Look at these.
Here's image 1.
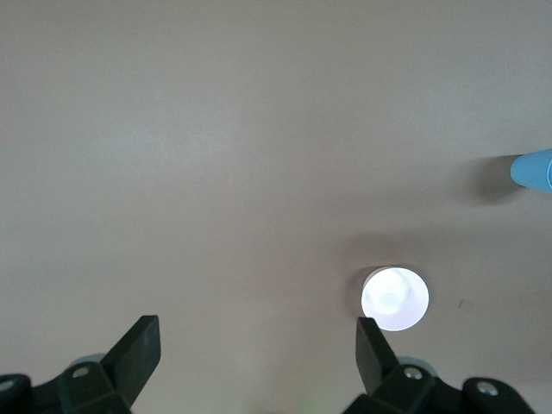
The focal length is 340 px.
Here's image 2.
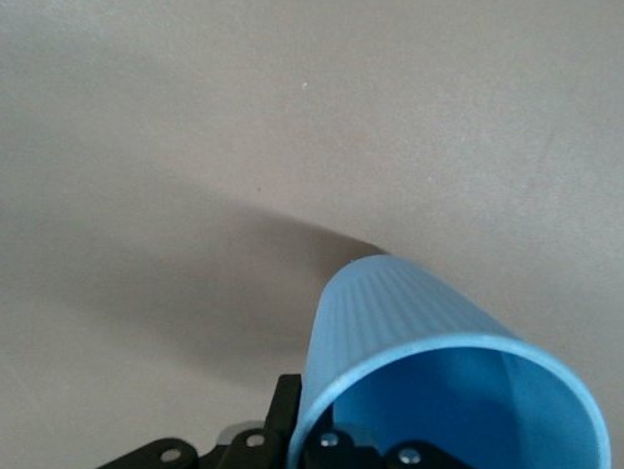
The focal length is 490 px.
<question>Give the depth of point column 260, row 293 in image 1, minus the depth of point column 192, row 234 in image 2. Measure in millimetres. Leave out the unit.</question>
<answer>433</answer>
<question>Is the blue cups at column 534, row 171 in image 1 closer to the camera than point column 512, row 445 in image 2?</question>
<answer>nope</answer>
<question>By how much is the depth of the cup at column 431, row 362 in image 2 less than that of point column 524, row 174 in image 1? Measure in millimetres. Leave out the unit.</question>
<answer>341</answer>
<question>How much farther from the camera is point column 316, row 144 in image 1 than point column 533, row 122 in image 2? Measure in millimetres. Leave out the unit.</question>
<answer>386</answer>
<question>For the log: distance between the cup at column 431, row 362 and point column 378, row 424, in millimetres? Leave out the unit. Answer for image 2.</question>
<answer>37</answer>
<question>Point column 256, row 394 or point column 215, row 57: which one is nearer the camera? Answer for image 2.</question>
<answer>point column 215, row 57</answer>
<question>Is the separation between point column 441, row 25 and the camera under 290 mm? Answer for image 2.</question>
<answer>yep</answer>
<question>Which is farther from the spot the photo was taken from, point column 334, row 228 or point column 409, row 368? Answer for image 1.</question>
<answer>point column 334, row 228</answer>
